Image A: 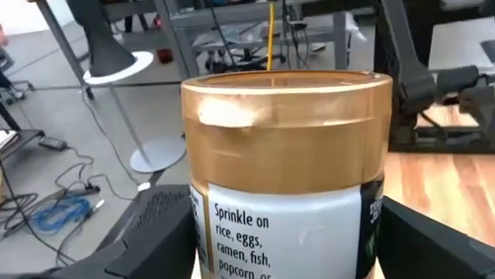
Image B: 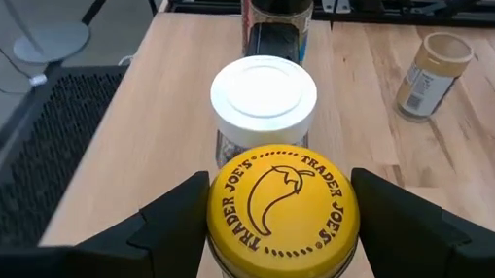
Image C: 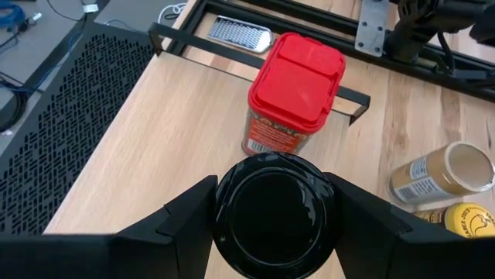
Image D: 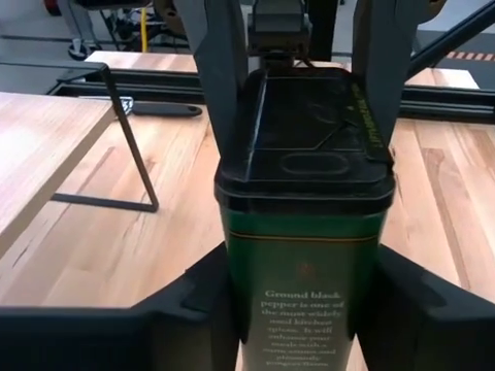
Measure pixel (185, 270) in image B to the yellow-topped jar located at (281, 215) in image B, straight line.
About 0.1 feet apart.
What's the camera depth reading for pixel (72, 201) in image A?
6.6 feet, roughly.
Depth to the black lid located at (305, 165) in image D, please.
Maybe 0.2 feet.
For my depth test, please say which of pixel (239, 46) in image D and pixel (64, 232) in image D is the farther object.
The farther one is pixel (64, 232) in image D.
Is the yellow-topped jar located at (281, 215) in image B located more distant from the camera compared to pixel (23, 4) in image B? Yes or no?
No.
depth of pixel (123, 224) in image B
It's about 0.2 feet away.
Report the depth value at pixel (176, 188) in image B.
It's 0.3 feet away.
